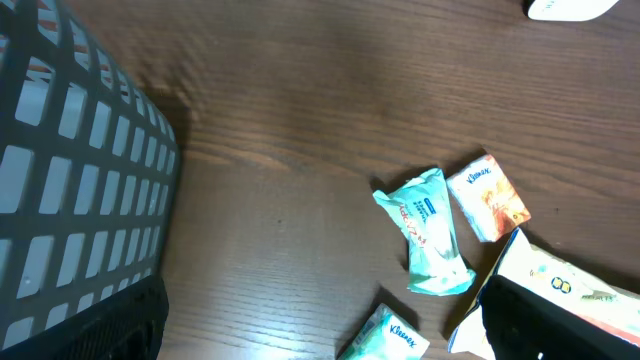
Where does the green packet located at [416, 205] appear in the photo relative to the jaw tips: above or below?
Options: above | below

above

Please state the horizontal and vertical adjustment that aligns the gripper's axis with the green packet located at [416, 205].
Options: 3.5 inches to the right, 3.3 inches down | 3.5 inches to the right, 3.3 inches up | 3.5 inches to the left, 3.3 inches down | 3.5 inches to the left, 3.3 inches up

3.5 inches to the right, 3.3 inches down

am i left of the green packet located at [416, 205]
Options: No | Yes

Yes

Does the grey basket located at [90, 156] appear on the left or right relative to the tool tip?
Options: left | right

left

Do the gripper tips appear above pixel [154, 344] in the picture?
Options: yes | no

yes

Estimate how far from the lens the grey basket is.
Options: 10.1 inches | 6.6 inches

6.6 inches

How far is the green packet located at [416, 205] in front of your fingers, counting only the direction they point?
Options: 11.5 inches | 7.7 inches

7.7 inches

